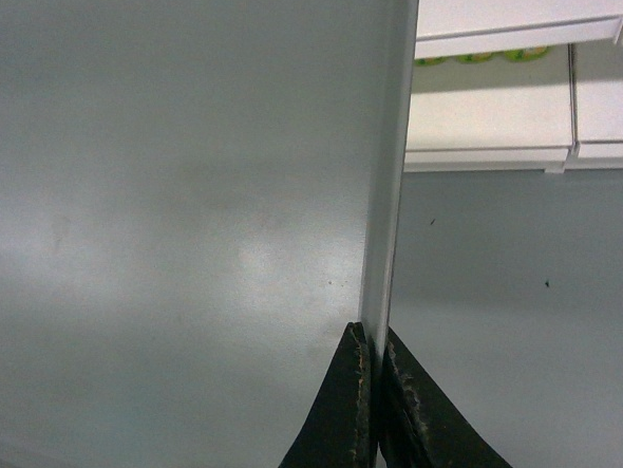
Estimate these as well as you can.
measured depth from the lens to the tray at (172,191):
0.130 m
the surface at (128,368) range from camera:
0.132 m
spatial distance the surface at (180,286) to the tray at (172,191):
0.029 m
